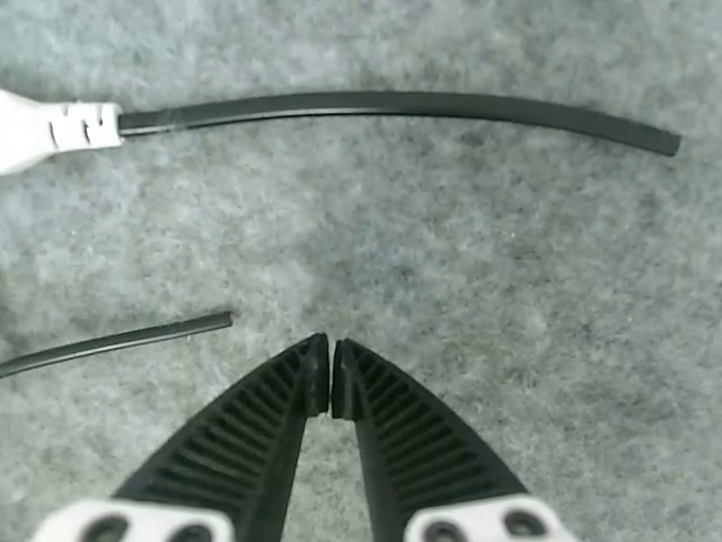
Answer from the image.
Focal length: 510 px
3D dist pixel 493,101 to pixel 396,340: 2.5 inches
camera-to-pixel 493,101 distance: 4.8 inches
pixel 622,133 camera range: 4.9 inches
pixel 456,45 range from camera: 4.7 inches
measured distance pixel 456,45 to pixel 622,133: 1.8 inches
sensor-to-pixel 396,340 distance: 5.3 inches
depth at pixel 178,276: 5.2 inches
